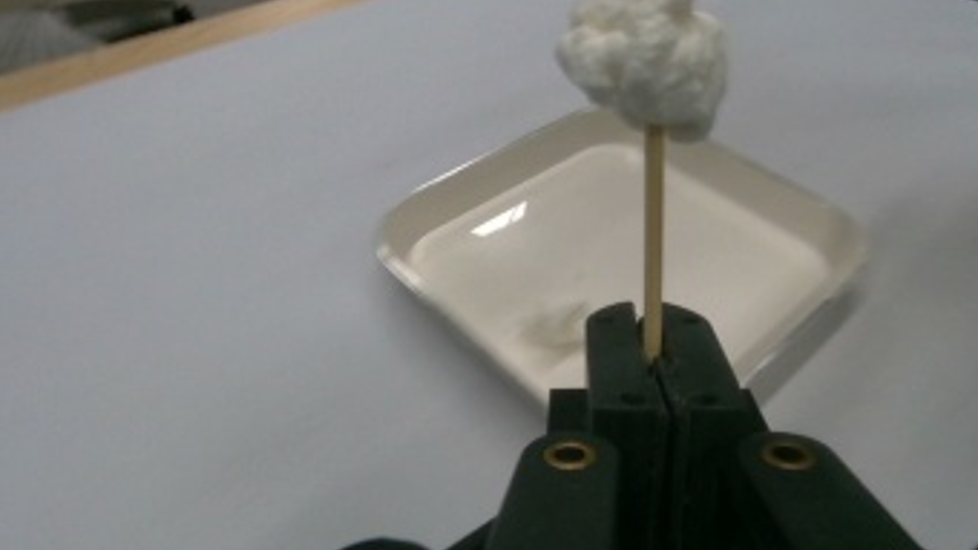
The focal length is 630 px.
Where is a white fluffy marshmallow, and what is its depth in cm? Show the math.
Location: (642, 47)
Edge pixels: (574, 19), (726, 74)
Span in the image = √((726 − 574)² + (74 − 19)²) = 162 px
Real span ≈ 2.4 cm
Depth = focal length × real span ÷ span in the image = 630 × 2.4 ÷ 162 = 9.3 cm
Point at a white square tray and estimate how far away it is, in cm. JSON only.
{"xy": [513, 237], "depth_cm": 26.2}
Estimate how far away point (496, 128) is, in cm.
32.0
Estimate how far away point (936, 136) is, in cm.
32.6
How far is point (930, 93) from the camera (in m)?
0.356
